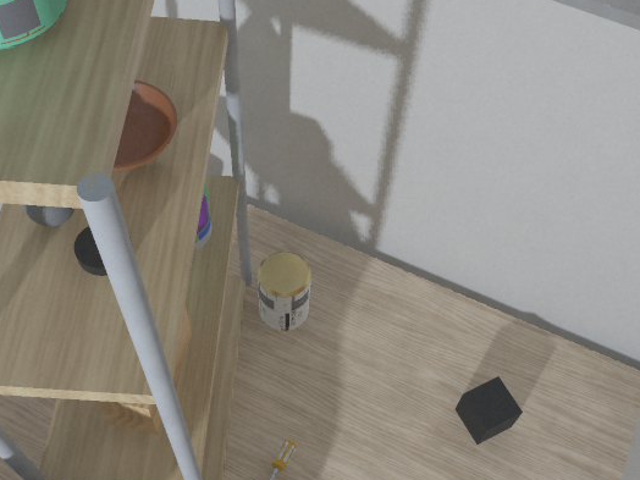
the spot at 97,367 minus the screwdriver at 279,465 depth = -44.4 centimetres.
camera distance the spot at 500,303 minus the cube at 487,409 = 17.3 centimetres.
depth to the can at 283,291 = 102.8 centimetres.
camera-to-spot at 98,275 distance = 58.3 centimetres.
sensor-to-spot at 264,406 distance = 105.0 centimetres.
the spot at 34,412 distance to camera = 103.1 centimetres.
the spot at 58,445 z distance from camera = 74.9 centimetres.
